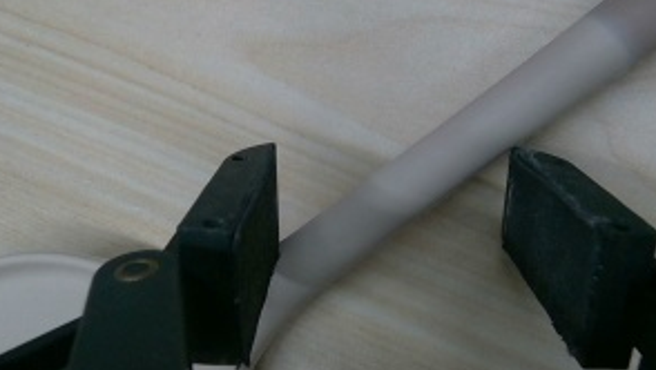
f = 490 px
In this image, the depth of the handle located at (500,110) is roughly 92 millimeters.
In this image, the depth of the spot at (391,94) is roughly 122 millimeters.
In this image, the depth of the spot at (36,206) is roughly 139 millimeters.
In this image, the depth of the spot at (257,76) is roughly 130 millimeters.
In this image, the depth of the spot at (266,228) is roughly 87 millimeters.
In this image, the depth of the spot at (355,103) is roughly 124 millimeters.
